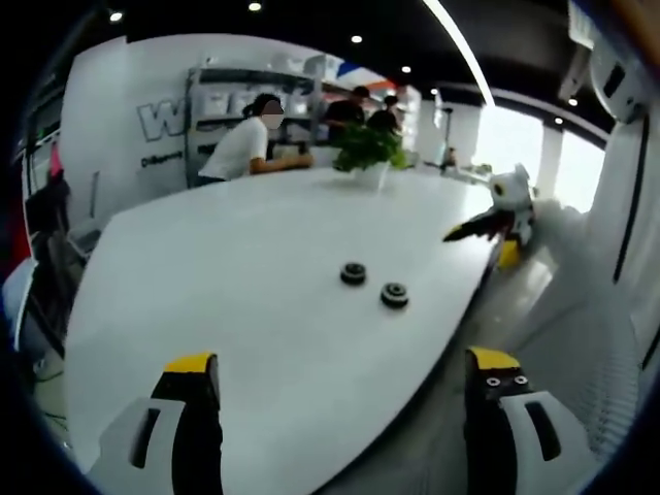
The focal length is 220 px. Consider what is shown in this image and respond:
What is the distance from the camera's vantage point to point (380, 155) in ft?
2.783

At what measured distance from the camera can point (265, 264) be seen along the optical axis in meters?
0.379

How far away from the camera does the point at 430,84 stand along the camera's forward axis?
10.775 ft

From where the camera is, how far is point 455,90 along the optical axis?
11.769ft

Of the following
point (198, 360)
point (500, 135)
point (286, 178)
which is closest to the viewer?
point (198, 360)

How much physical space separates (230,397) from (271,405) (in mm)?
44

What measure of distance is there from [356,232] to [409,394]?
39.1cm

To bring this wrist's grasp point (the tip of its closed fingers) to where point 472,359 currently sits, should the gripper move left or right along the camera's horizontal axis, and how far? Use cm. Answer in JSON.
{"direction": "right", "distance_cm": 6.5}

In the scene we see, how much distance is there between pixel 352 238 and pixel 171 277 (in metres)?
0.389

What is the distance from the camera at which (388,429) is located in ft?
0.506

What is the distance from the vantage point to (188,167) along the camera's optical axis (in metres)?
1.951

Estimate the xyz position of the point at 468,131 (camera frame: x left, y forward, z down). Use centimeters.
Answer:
(-301.3, 379.1, -277.8)

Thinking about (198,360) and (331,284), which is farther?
(331,284)

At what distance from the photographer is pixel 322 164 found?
1495 mm

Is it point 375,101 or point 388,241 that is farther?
point 375,101

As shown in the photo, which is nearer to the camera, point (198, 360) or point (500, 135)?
point (198, 360)

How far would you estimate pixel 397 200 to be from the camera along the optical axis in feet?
2.683

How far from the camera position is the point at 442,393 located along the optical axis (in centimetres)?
17.9

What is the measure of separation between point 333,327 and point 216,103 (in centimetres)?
222.5

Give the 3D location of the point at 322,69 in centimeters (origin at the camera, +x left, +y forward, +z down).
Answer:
(18.5, 201.9, -227.9)

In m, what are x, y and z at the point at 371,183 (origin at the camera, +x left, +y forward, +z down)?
(-0.159, 0.961, -0.319)

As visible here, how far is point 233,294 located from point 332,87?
117.42 inches

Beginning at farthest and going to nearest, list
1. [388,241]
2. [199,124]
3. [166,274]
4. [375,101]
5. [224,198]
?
[375,101] > [199,124] > [224,198] > [388,241] > [166,274]

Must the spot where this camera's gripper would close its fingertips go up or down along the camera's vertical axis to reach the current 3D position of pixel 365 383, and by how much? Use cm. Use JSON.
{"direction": "down", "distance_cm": 7.8}

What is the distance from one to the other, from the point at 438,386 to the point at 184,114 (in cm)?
286.2

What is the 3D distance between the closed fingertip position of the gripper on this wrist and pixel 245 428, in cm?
13.8

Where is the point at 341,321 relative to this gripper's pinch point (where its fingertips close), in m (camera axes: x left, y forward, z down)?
(-0.003, 0.162, 0.031)
